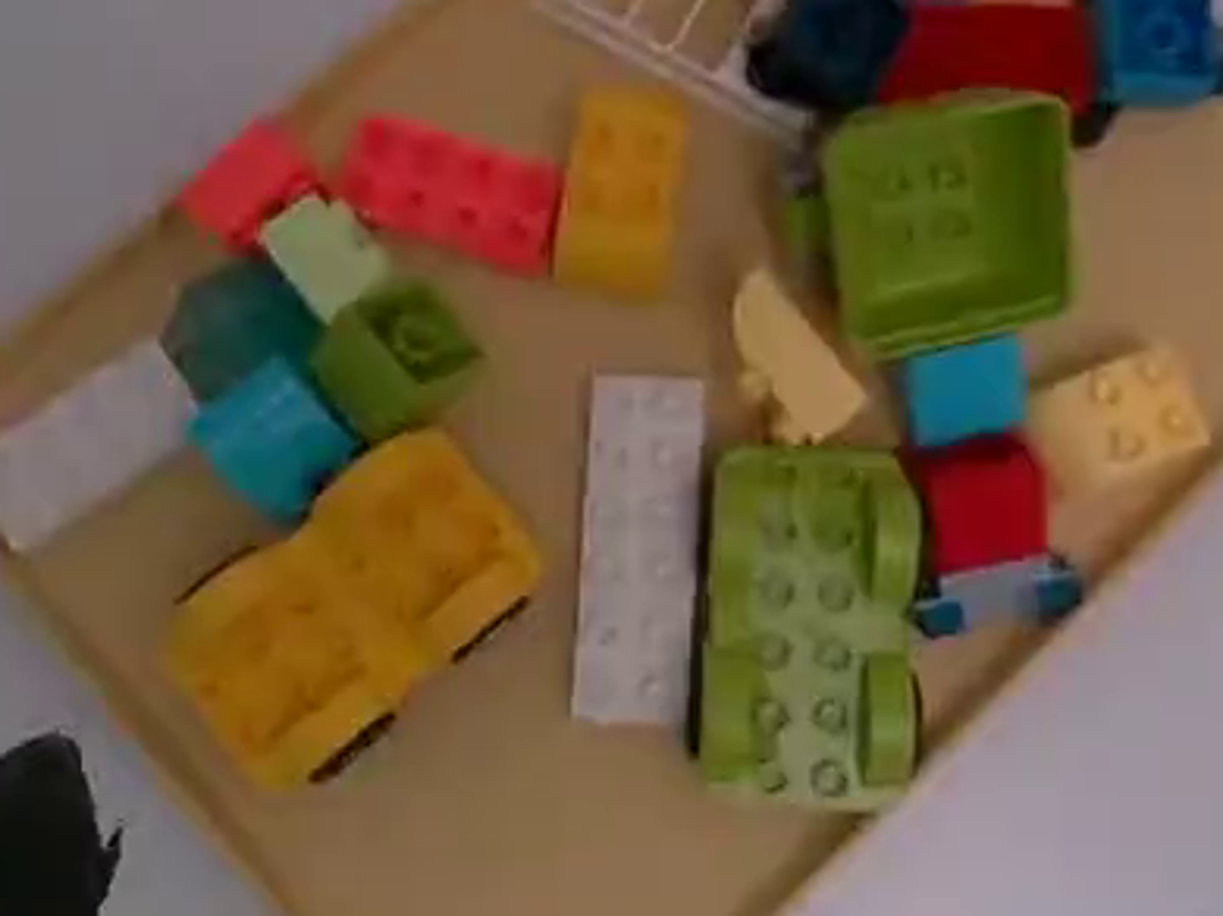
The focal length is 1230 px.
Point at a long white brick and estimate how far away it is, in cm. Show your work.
Pixel: (644, 550)
Edges: (628, 726), (649, 378)
Size in the image = sqrt((649 - 628)^2 + (726 - 378)^2) = 349 px
Real size ≈ 9.7 cm
Distance from the camera = focal length * real size / size in the image = 1230 * 9.7 / 349 = 34.2 cm
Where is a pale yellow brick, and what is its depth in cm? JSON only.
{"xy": [1121, 415], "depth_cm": 34.8}
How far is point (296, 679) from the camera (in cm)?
32.2
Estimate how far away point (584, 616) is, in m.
0.341
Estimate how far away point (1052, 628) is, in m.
0.353
